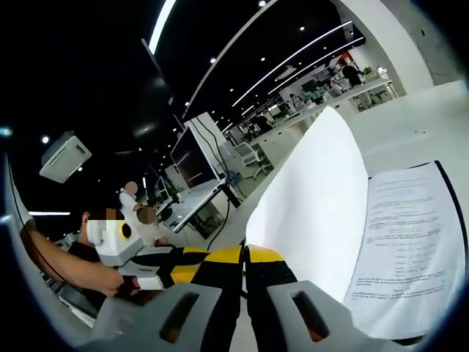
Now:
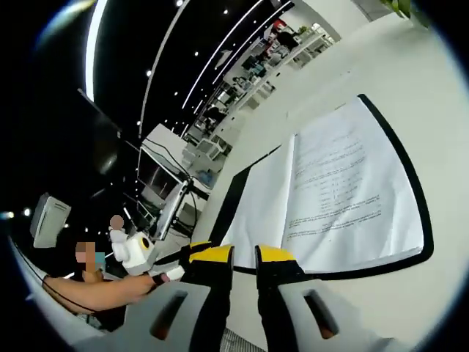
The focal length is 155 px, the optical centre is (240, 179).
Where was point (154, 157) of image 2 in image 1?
[200, 142]
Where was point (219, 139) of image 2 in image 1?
[259, 148]
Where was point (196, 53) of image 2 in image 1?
[263, 59]
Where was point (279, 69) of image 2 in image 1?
[339, 102]
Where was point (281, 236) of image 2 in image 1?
[343, 292]
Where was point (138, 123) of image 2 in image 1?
[186, 104]
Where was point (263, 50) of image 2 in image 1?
[326, 78]
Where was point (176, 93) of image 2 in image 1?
[231, 89]
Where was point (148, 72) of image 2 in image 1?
[212, 60]
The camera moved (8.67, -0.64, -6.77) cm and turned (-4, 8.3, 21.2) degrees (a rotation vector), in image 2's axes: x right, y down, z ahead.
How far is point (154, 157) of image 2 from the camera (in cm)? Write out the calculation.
Same point in image 1: (200, 142)
Lens distortion: too large to triangulate
Estimated depth: about 55.5 cm
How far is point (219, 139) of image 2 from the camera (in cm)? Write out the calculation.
Same point in image 1: (259, 148)
Lens distortion: small
Corrected for the turn = (259, 148) rotated by (4, -8.3, -21.2) degrees = (222, 136)
Parallax in x = 222 - 219 = 3 px, too small to triangulate
Estimated depth: about 325.2 cm
